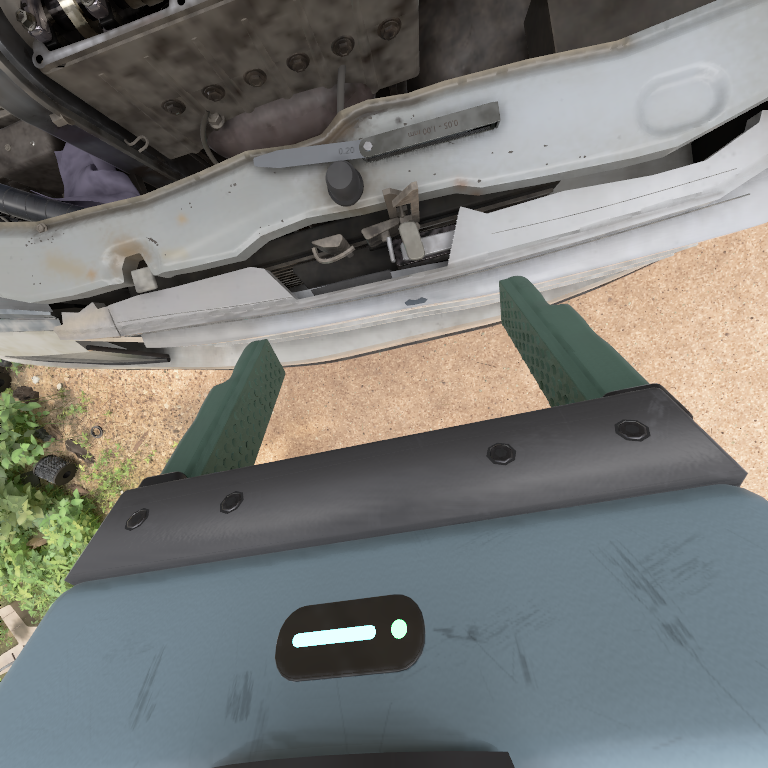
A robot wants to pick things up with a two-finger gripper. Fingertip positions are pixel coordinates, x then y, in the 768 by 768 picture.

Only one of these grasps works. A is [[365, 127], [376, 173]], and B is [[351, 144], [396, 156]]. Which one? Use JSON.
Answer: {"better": "A", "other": "too_narrow"}

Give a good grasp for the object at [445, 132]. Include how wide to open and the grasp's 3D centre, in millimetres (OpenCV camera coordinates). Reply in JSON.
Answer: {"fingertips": [[370, 125], [376, 176]], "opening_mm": 37, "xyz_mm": [-8, -180, 269]}

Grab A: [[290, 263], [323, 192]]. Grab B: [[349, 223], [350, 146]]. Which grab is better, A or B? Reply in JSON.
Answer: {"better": "B", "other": "finger_hits_object"}

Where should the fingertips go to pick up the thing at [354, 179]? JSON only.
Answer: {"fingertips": [[320, 202], [370, 168]]}

